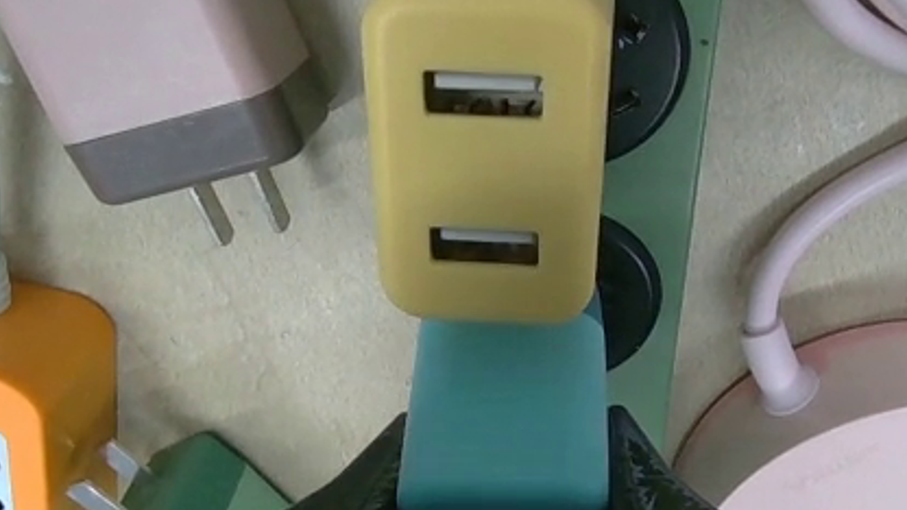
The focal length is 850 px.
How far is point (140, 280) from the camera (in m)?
0.190
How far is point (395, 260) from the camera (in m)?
0.098
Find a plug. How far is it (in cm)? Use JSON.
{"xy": [147, 22], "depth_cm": 13.3}
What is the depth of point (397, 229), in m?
0.096
